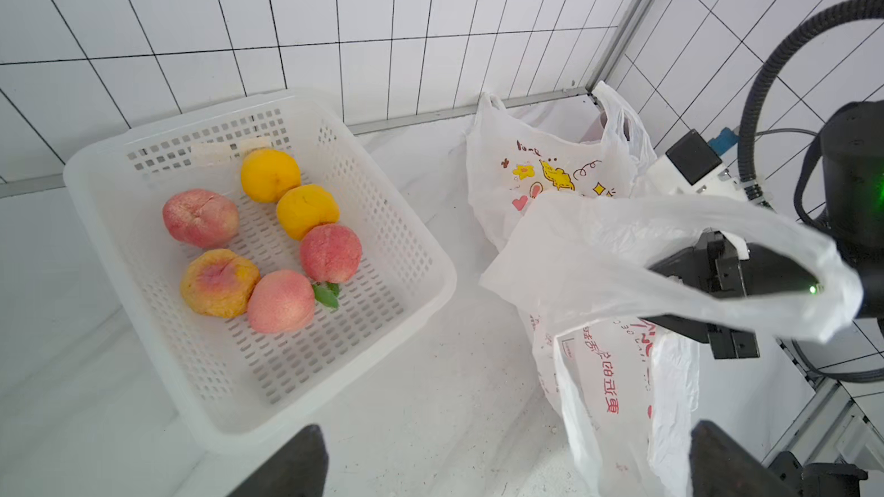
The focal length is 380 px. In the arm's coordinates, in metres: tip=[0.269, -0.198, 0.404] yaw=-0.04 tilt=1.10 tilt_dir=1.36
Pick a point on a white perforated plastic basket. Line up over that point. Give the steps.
White perforated plastic basket: at (402, 246)
Where the gripper would land: (381, 488)
Gap right in the picture ≈ -0.016 m, after correcting for the viewing angle (in raw pixels, the point is right of the landing spot)
Gap up in the picture ≈ 0.240 m
Picture right, in the arm's axes = (cos(yaw), sin(yaw)) = (cos(-0.04), sin(-0.04)) = (0.999, -0.040)
Picture up, in the arm's axes = (-sin(yaw), cos(yaw)) = (0.040, 0.999)
Move = gap right × picture right + gap up × picture up = -0.016 × (0.999, -0.040) + 0.240 × (0.040, 0.999) = (-0.006, 0.240) m
Goal = tip + move = (0.269, -0.198) + (-0.006, 0.240) = (0.263, 0.042) m
Length of the move = √((-0.006)² + 0.240²) = 0.240 m
Lined up before moving (within 0.02 m)? 0.240 ≥ 0.02, so no
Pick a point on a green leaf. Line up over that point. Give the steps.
Green leaf: at (326, 297)
Where the gripper would land: (381, 488)
Gap right in the picture ≈ -0.091 m
Gap up in the picture ≈ 0.168 m
Picture right, in the arm's axes = (cos(yaw), sin(yaw)) = (cos(-0.04), sin(-0.04)) = (0.999, -0.040)
Picture up, in the arm's axes = (-sin(yaw), cos(yaw)) = (0.040, 0.999)
Move = gap right × picture right + gap up × picture up = -0.091 × (0.999, -0.040) + 0.168 × (0.040, 0.999) = (-0.084, 0.171) m
Goal = tip + move = (0.269, -0.198) + (-0.084, 0.171) = (0.185, -0.027) m
Length of the move = √((-0.084)² + 0.171²) = 0.191 m
Lined up before moving (within 0.02 m)? 0.191 ≥ 0.02, so no
